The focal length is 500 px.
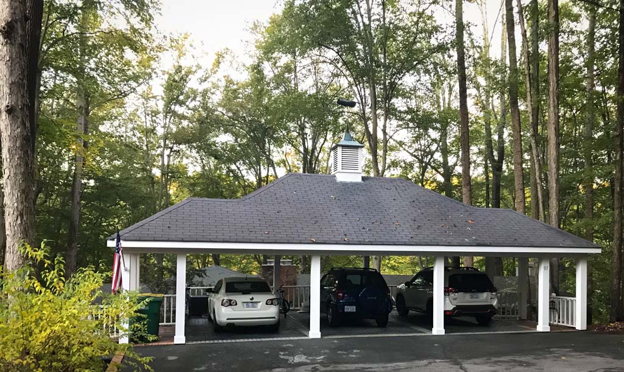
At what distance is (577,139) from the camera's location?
22297mm

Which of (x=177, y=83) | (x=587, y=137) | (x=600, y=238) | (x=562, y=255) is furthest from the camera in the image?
(x=177, y=83)

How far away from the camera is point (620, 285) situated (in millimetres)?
14344

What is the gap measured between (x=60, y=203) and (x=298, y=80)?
585 inches

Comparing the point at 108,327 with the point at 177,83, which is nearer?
the point at 108,327

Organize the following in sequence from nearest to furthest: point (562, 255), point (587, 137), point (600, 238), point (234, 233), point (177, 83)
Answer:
point (234, 233), point (562, 255), point (587, 137), point (600, 238), point (177, 83)

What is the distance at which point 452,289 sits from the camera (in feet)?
44.4

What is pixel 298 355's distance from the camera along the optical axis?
992 centimetres

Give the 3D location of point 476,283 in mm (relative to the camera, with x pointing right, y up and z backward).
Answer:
(4581, -2711, -13812)

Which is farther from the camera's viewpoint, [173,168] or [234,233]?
[173,168]

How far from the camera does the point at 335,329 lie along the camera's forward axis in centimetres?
1346

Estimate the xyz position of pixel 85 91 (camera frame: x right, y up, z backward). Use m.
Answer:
(-8.71, 3.64, -19.05)

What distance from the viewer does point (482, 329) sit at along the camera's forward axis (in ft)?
44.7

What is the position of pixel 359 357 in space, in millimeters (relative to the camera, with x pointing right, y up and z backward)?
(945, -3376, -9781)

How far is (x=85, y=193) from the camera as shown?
25.1 meters

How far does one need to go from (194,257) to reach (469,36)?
2416 centimetres

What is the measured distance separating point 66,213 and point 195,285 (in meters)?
9.02

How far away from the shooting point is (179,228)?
1154 centimetres

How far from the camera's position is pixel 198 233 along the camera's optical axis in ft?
37.5

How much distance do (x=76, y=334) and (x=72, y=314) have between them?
0.74ft

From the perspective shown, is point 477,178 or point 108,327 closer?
point 108,327

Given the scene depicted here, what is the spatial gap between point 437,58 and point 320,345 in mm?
20723

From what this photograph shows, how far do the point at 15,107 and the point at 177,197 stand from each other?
2863cm
